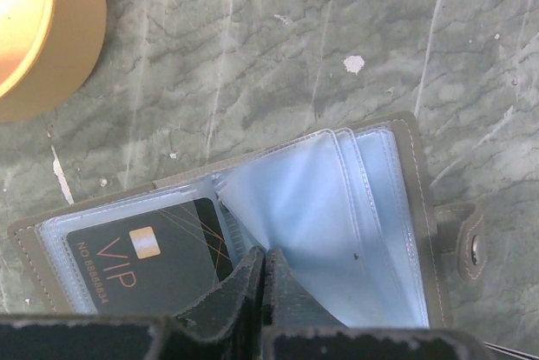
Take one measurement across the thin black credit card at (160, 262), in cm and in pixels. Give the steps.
Actual span: about 5.4 cm
Endpoints: (85, 282), (226, 246)
Apparent span = sqrt((226 - 85)^2 + (282 - 246)^2) = 146 px
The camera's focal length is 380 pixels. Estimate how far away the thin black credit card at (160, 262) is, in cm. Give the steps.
Depth = focal length * actual span / apparent span = 380 * 5.4 / 146 = 14.1 cm
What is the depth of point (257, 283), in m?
0.107
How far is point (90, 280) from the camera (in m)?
0.138
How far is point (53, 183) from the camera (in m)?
0.142
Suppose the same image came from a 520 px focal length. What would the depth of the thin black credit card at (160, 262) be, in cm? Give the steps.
Depth = focal length * actual span / apparent span = 520 * 5.4 / 146 = 19.2 cm
